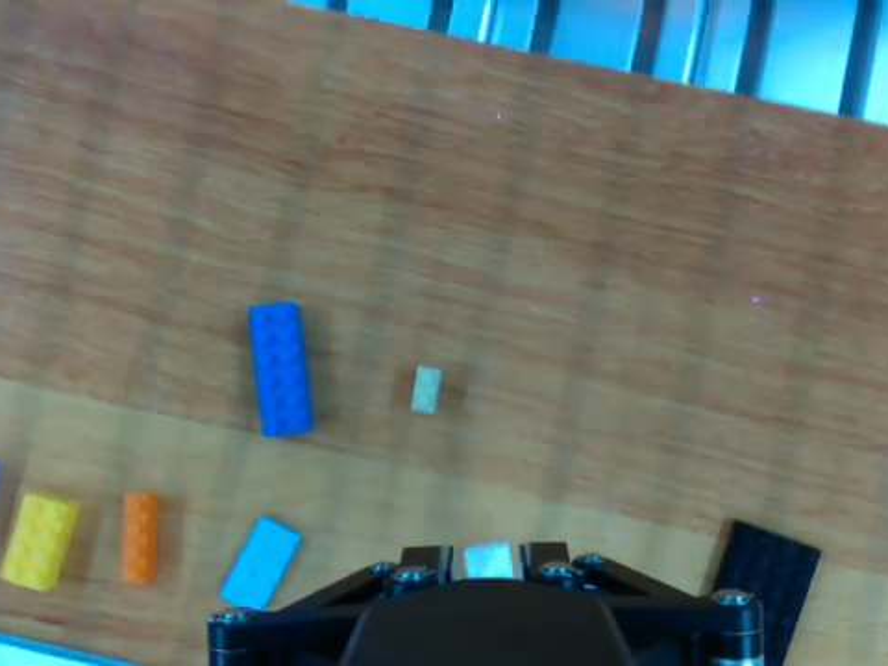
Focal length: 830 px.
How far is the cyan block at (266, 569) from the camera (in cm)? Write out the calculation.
True span ≈ 1.8 cm
Endpoints: (239, 555), (282, 577)
Span in pixels = √((282 - 239)² + (577 - 555)²) = 48 px
Depth = focal length · true span / span in pixels = 830 · 1.8 / 48 = 31.1 cm
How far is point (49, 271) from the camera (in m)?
0.319
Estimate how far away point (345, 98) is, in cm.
32.0
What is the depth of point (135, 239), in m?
0.319
